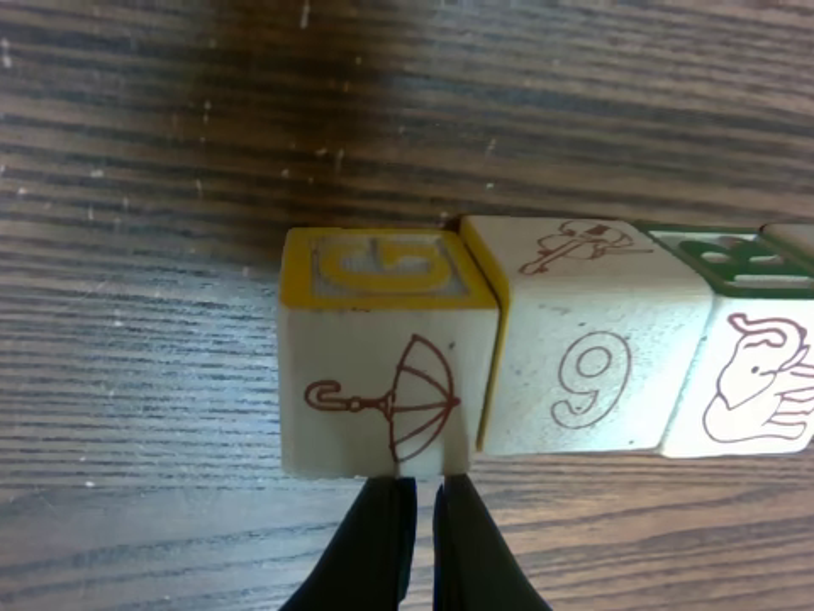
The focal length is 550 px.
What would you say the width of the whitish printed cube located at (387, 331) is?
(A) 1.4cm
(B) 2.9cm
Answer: B
